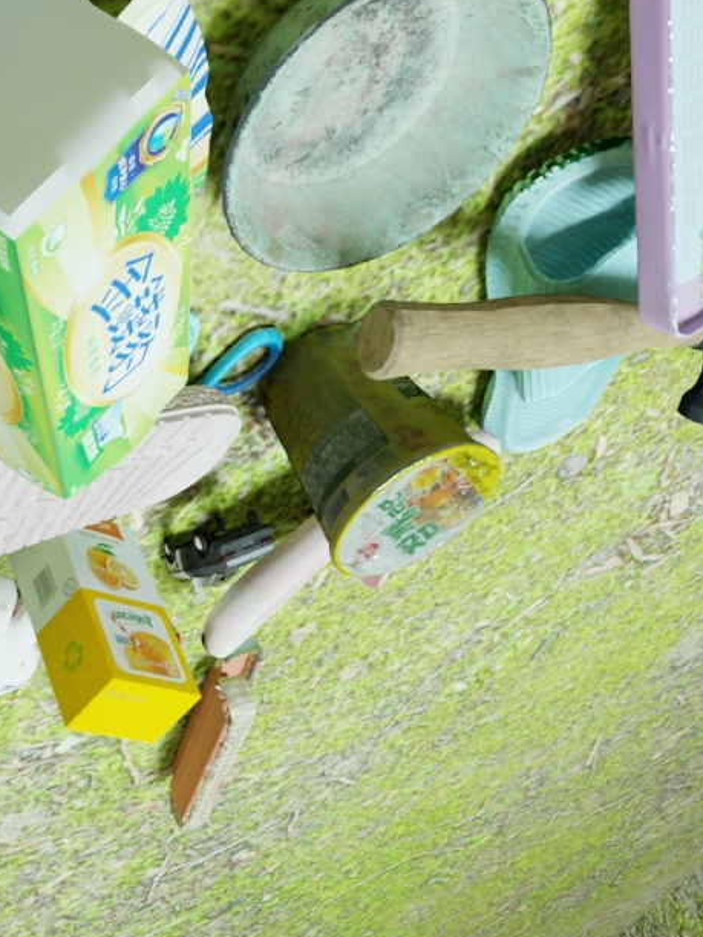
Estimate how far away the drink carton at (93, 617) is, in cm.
72.6
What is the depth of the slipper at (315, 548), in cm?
84.0
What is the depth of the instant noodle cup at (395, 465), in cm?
73.0
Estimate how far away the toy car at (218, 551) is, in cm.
79.7
